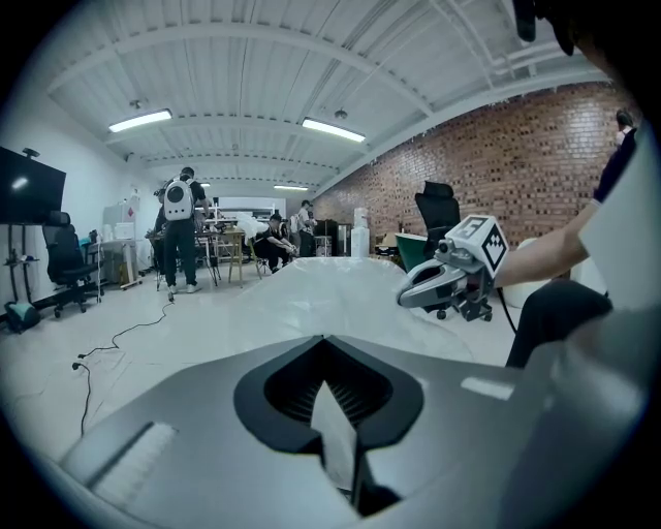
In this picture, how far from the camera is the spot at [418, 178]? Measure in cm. 221 centimetres.
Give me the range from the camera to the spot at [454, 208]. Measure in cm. 122 centimetres.
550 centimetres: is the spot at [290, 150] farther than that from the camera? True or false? False.
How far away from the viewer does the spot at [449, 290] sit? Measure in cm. 18 centimetres.
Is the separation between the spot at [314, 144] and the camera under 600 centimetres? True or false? True.
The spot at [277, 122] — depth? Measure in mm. 2254 millimetres.
